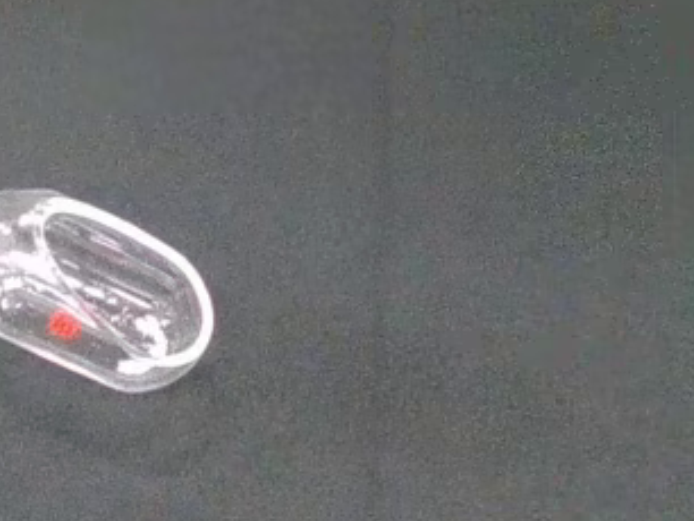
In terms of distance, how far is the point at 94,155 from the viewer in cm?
36.9

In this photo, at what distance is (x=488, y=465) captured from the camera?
346 mm

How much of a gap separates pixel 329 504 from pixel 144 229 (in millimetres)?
89

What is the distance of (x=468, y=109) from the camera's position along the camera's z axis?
43.4cm

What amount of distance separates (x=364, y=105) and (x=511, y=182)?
0.049 meters

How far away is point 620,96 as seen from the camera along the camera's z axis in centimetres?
46.4

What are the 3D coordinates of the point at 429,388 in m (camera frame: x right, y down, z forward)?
(0.021, 0.033, 0.356)

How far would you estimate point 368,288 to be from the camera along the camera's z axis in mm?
371

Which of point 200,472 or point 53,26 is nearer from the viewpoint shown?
point 200,472

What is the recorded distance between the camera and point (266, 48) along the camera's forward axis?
1.381 feet

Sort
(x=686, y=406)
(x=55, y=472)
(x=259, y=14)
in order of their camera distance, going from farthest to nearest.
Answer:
(x=259, y=14) > (x=686, y=406) > (x=55, y=472)

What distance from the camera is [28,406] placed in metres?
0.311

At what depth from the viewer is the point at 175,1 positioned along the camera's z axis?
1.381 feet

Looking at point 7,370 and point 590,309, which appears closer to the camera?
point 7,370

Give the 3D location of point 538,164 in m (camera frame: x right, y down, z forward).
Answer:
(0.057, -0.029, 0.428)

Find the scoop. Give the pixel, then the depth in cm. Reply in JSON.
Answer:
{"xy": [46, 277], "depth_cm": 31.8}

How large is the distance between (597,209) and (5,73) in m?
0.177

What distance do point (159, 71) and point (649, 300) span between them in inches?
6.08
